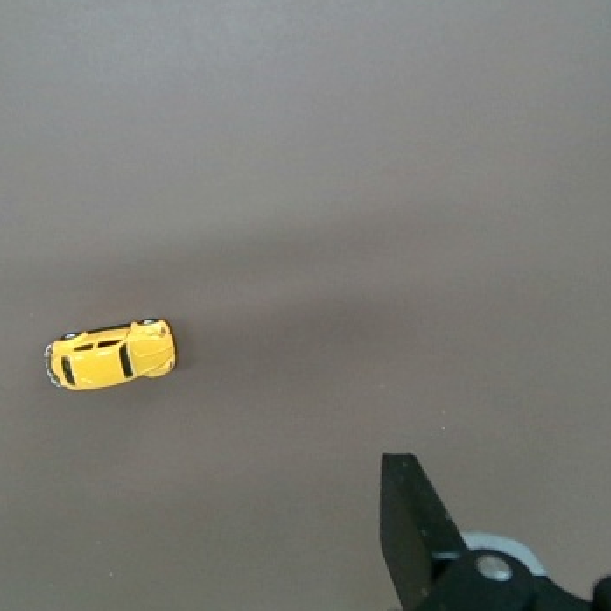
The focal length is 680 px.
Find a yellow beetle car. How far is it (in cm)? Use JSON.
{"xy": [109, 354], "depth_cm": 56.1}
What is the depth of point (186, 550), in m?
0.629
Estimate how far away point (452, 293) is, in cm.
58.3
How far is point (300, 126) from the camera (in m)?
0.558
